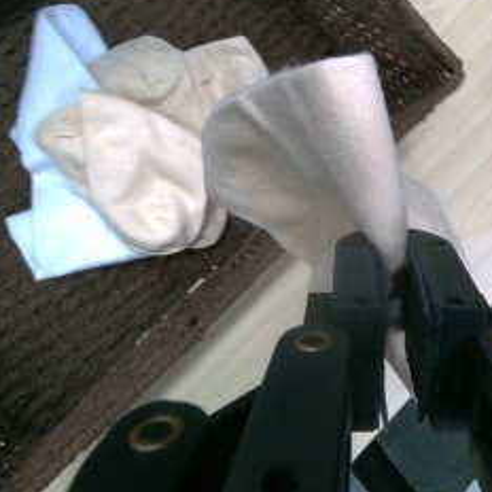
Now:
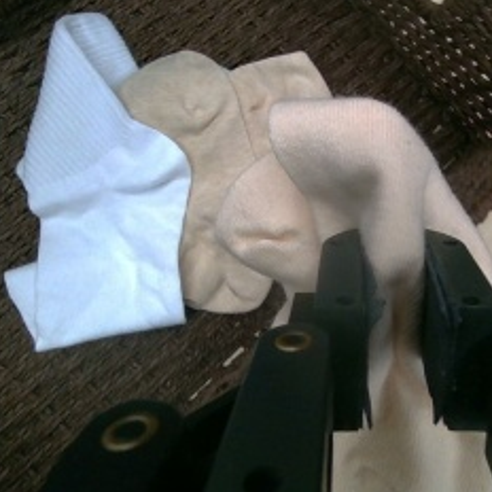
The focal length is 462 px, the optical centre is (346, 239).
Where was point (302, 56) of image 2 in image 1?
[243, 39]
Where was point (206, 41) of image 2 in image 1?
[164, 27]
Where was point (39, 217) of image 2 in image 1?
[31, 173]
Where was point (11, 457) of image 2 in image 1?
[19, 363]
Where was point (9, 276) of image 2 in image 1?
[9, 221]
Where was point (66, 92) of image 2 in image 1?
[50, 70]
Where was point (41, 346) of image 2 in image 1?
[39, 276]
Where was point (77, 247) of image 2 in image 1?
[64, 196]
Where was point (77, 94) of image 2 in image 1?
[58, 72]
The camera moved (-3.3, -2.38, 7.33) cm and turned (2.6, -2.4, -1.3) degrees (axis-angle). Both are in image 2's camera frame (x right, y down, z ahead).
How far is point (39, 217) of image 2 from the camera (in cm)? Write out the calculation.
In image 1: (31, 173)
Lens distortion: small
Corrected for the turn = (31, 173) rotated by (-2.6, 2.4, 1.3) degrees = (62, 189)
Shift in y = 189 - 217 = -28 px
Pixels from centre = 189 - 239 = -50 px
Depth = (focal length × move down - pixels from centre × move ahead) / shift = (462 × (-2.38) - (-50) × 7.33) / (-28) = (-1099.56 - (-366.5)) / (-28) = -733.06 / (-28) = 26.2 cm
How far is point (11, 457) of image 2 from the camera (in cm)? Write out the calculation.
In image 1: (19, 363)
Lens distortion: small
Corrected for the turn = (19, 363) rotated by (-2.6, 2.4, 1.3) degrees = (40, 375)
Shift in y = 375 - 457 = -82 px
Pixels from centre = 375 - 239 = 136 px
Depth = (focal length × move down - pixels from centre × move ahead) / shift = (462 × (-2.38) - 136 × 7.33) / (-82) = (-1099.56 - 996.88) / (-82) = -2096.44 / (-82) = 25.6 cm
